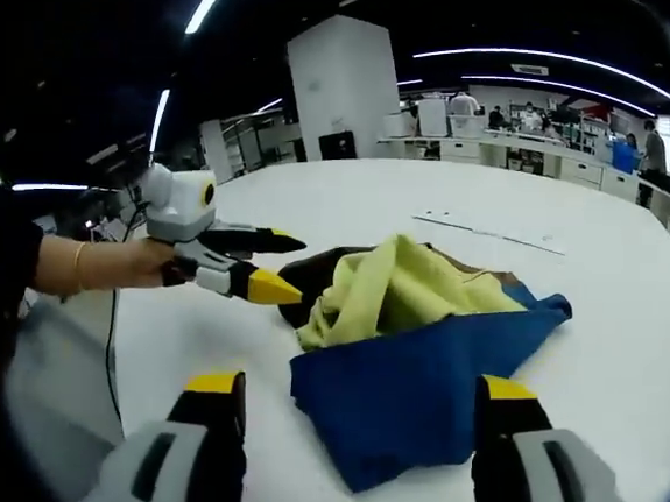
point (x=209, y=283) depth estimate: 177 millimetres
point (x=460, y=444)-point (x=283, y=309) closer to camera: point (x=460, y=444)
distance from camera to point (x=450, y=363): 125 millimetres
